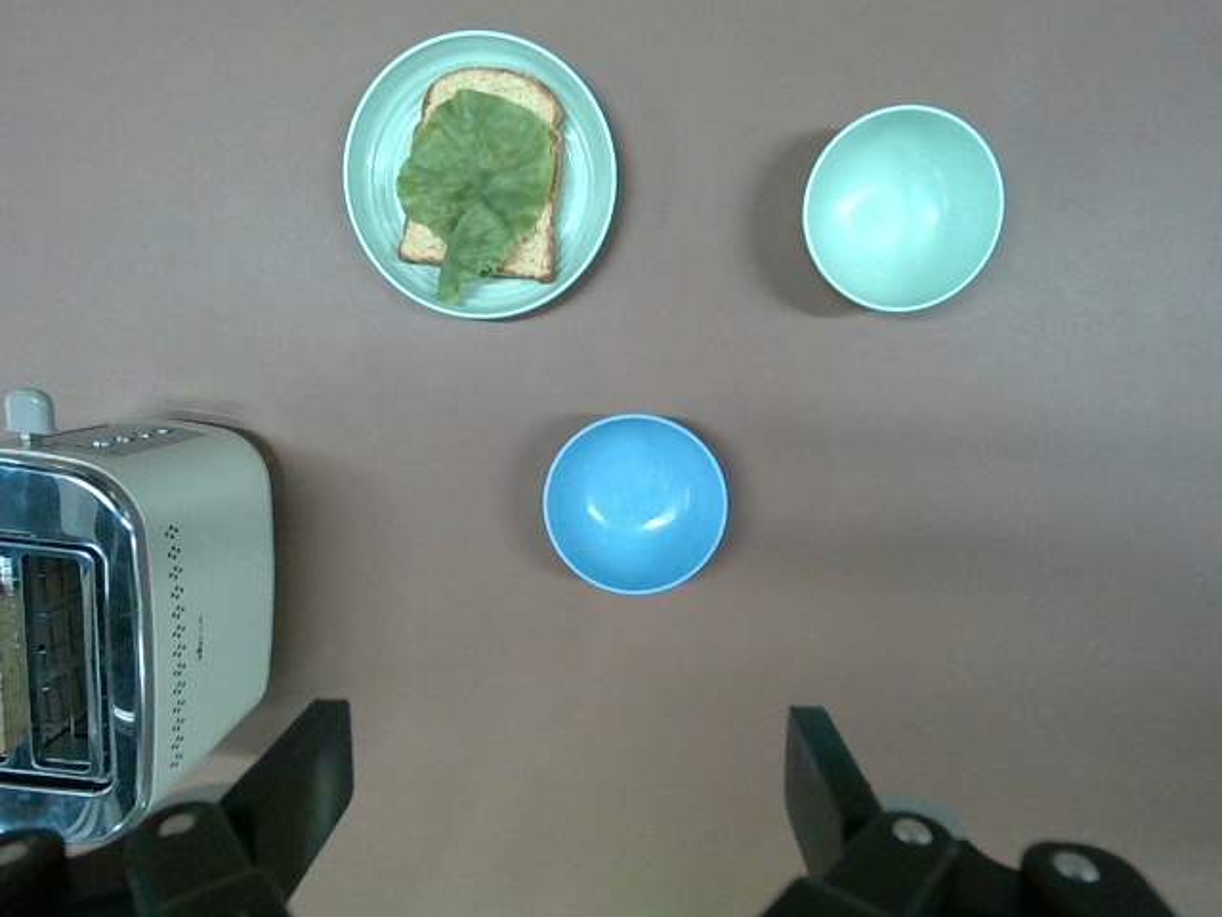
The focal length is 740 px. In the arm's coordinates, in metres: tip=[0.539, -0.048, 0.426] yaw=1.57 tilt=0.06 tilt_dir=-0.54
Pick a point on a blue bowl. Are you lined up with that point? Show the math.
Blue bowl: pixel (634, 491)
Spot straight below the gripper: (622, 468)
Gap right in the picture ~ 0.009 m
Gap up in the picture ~ -0.018 m
Picture right, in the arm's axes = (cos(yaw), sin(yaw)) = (cos(1.57), sin(1.57)) = (0.001, 1.000)
Picture up, in the arm's axes = (-sin(yaw), cos(yaw)) = (-1.000, 0.001)
Move = gap right * picture right + gap up * picture up = 0.009 * (0.001, 1.000) + (-0.018) * (-1.000, 0.001) = (0.018, 0.009) m
Target = tip + move = (0.539, -0.048) + (0.018, 0.009) = (0.557, -0.039) m
Length of the move = sqrt(0.018**2 + 0.009**2) = 0.02012 m
Lined up (within 0.02 m)? 0.02012 >= 0.02, so no
